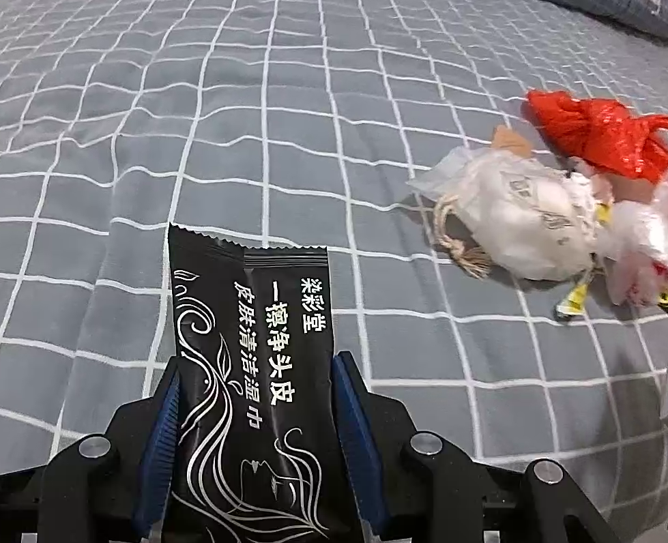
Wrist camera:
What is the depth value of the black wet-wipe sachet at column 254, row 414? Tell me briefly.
Roughly 0.105 metres.

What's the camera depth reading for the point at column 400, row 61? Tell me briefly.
Roughly 0.347 metres.

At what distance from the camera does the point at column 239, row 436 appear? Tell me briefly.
Roughly 0.100 metres from the viewpoint.

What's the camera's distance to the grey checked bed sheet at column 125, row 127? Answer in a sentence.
It's roughly 0.241 metres from the lens.

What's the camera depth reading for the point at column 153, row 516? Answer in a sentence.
The depth is 0.065 metres.

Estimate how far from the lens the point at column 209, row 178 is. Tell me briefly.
Approximately 0.224 metres.

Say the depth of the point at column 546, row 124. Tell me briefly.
Depth: 0.306 metres.

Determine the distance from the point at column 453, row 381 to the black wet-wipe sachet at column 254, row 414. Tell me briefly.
Roughly 0.112 metres in a straight line.

